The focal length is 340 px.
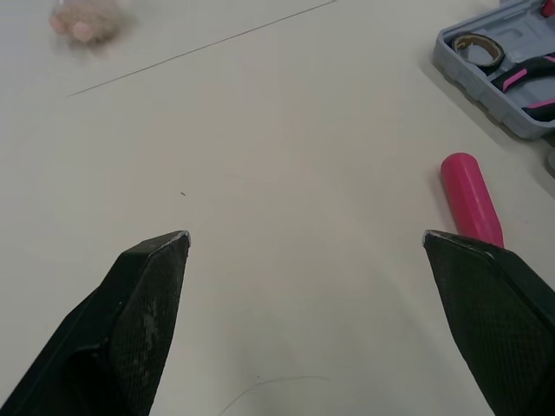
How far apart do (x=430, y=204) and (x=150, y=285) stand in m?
0.206

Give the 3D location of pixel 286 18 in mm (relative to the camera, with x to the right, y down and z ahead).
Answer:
(8, -185, 329)

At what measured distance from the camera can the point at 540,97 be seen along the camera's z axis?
0.262 meters

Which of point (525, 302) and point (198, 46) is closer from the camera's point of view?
point (525, 302)

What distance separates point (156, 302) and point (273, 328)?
0.129 meters

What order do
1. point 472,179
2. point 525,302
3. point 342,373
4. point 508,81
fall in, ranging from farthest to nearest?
point 508,81, point 472,179, point 342,373, point 525,302

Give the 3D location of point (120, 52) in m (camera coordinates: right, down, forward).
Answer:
(-0.141, -0.140, 0.300)

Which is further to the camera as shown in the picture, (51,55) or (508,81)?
(51,55)

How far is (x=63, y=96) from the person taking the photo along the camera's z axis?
0.276 m

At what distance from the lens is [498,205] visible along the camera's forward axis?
229 millimetres

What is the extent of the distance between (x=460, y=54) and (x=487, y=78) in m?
0.031

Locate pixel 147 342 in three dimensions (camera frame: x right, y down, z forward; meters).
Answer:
(-0.026, 0.027, 0.069)

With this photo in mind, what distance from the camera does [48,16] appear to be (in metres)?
0.318

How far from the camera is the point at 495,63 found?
0.270 meters

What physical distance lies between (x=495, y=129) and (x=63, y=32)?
37.5 cm

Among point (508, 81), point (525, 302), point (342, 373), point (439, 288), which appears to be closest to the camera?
point (525, 302)

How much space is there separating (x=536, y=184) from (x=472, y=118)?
0.067 metres

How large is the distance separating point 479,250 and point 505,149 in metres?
0.221

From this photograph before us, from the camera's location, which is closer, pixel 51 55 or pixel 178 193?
pixel 178 193

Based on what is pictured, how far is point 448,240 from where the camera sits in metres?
0.089

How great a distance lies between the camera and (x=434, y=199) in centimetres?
23.2

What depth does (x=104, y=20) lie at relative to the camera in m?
0.311

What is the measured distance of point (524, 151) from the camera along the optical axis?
25.0 centimetres
